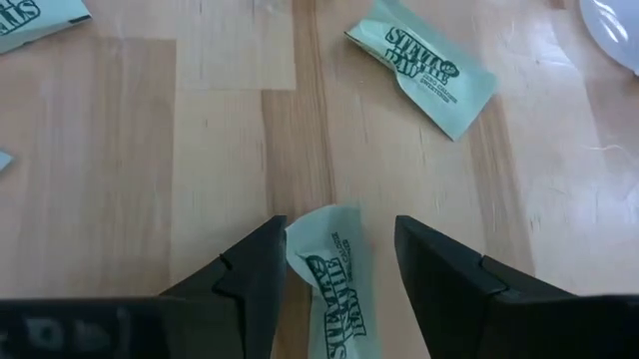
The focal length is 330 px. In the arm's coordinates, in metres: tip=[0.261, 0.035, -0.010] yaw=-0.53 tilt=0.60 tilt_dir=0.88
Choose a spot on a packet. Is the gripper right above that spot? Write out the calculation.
Packet: pixel (446, 83)
Going straight down, the gripper lands at: (347, 233)
Offset right in the picture: about 0.041 m
Offset up in the picture: about 0.059 m
Picture right, in the arm's axes = (cos(yaw), sin(yaw)) = (cos(-0.53), sin(-0.53)) = (0.863, -0.506)
Picture up, in the arm's axes = (-sin(yaw), cos(yaw)) = (0.506, 0.863)
Move = offset right * picture right + offset up * picture up = 0.041 * (0.863, -0.506) + 0.059 * (0.506, 0.863) = (0.065, 0.030) m
New position = tip + move = (0.261, 0.035) + (0.065, 0.030) = (0.326, 0.065) m
Length of the move = sqrt(0.065^2 + 0.030^2) = 0.072 m
Lined up (within 0.02 m)? 0.072 >= 0.02, so no
